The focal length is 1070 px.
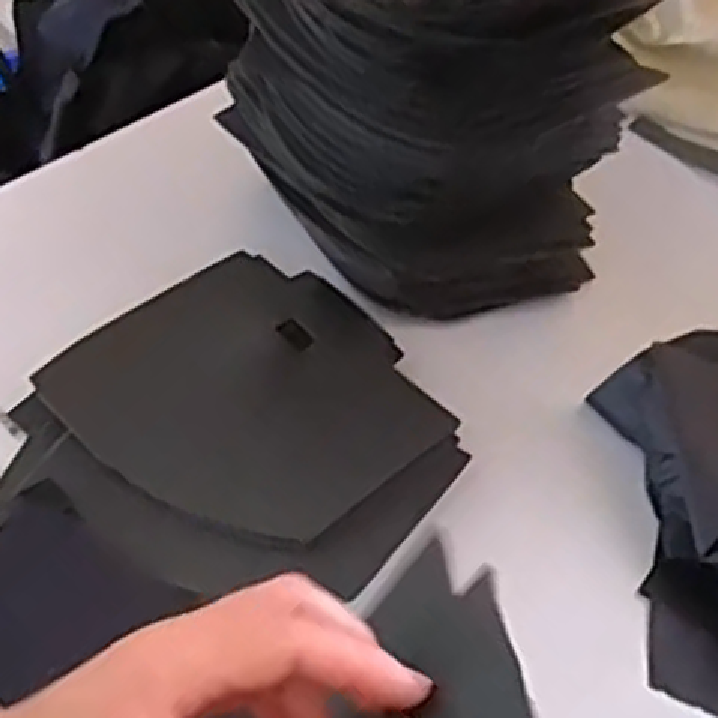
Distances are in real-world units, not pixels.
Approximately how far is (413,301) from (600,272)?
0.504ft

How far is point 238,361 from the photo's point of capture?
70.0 centimetres

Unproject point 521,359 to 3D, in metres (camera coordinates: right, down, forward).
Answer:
(0.112, 0.000, 0.729)

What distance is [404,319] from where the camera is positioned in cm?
74.2

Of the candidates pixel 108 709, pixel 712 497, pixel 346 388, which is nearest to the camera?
pixel 108 709

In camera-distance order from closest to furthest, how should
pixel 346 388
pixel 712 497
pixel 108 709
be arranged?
pixel 108 709, pixel 712 497, pixel 346 388

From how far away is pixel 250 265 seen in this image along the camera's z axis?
765 mm

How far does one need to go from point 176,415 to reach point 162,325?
0.265 ft

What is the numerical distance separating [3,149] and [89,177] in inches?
12.74

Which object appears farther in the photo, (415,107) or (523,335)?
(523,335)

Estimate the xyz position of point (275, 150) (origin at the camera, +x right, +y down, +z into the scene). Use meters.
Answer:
(-0.058, -0.146, 0.748)

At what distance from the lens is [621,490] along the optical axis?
667 mm

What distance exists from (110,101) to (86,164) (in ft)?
1.120

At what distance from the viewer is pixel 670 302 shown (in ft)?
2.559

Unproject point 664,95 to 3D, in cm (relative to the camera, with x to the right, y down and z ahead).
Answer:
(26.7, -23.0, 91.8)

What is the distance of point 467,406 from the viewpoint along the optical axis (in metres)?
0.685

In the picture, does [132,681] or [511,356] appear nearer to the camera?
[132,681]

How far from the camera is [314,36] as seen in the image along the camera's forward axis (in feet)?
2.307

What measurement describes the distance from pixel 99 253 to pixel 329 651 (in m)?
0.499

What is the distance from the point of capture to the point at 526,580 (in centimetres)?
61.5

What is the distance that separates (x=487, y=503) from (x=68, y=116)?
0.722 meters

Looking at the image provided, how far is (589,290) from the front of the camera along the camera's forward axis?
0.777 m

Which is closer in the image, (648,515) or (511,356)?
(648,515)
